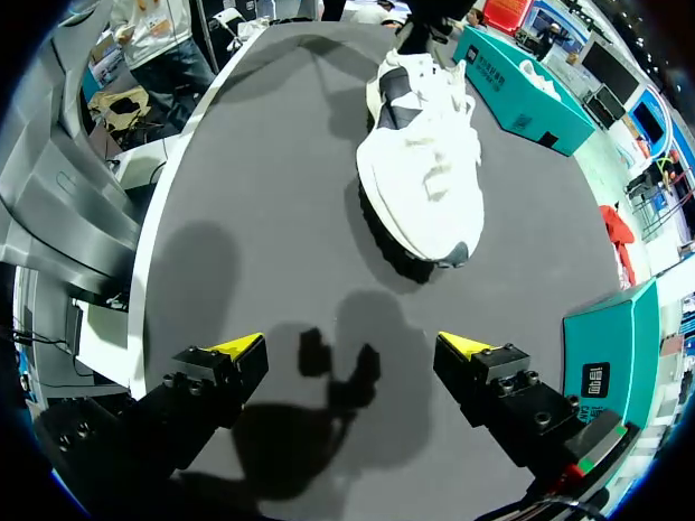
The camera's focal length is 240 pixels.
Pixel 422,405 and pixel 180,201: which is further from the camera? Probably pixel 180,201.
Which is nearer in depth, pixel 335,167 or pixel 265,338? That's pixel 265,338.
Determine whether pixel 529,112 is positioned farther from the camera than pixel 302,268. yes
